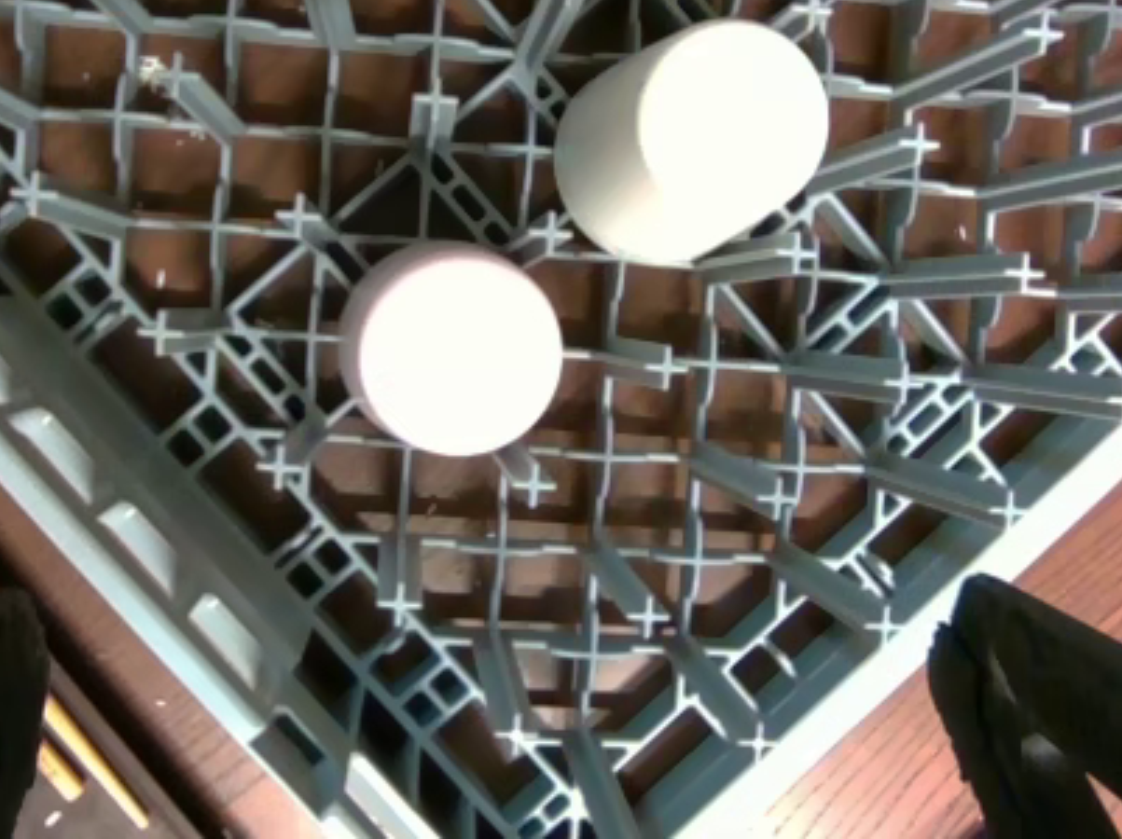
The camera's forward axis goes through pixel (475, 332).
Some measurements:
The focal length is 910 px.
**Question:** What are the coordinates, in millimeters, of the white cup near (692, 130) in a camera-centered frame with axes x forward, y right, z down?
**Answer:** (258, 61, -57)

